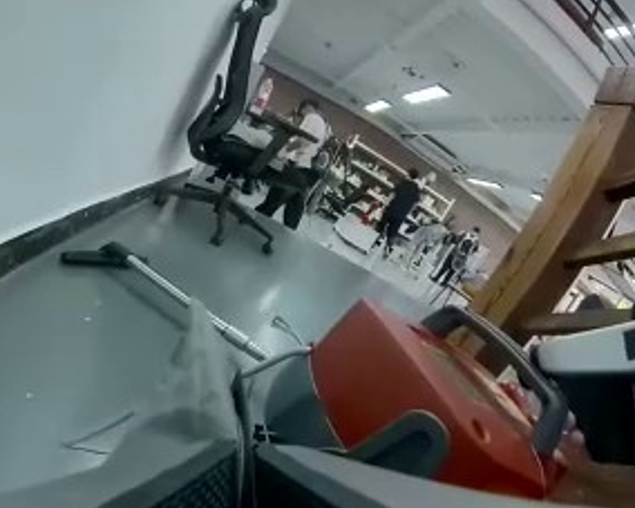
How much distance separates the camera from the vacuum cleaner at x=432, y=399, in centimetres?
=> About 16.4cm
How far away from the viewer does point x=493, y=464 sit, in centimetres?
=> About 14.1cm
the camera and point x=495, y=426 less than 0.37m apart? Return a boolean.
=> True
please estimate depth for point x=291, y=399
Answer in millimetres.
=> About 227mm
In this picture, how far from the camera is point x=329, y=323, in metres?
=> About 1.440m
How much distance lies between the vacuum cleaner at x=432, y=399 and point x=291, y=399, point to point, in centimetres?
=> About 10.4cm
